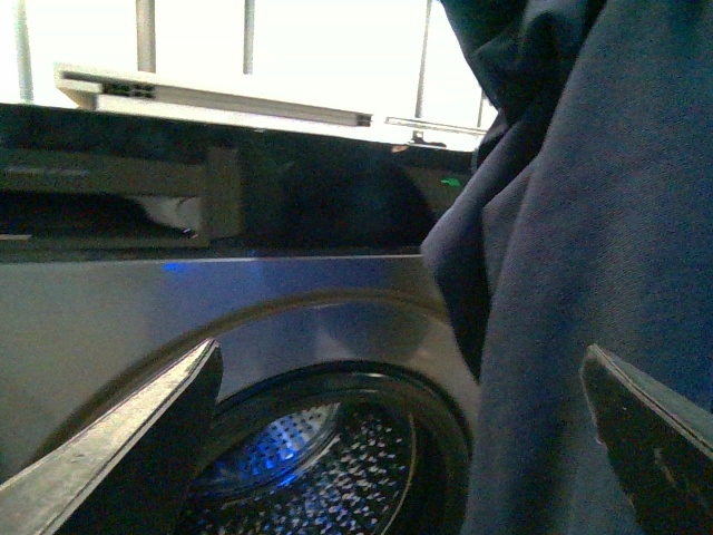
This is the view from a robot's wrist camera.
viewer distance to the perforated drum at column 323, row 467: 795 mm.
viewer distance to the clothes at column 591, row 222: 166 mm.
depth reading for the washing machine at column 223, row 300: 297 mm.
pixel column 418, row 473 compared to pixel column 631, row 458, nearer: Pixel column 631, row 458.
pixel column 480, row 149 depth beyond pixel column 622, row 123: 83 mm.
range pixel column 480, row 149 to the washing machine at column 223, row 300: 187 mm.
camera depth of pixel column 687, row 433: 73 mm.
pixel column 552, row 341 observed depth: 177 mm.
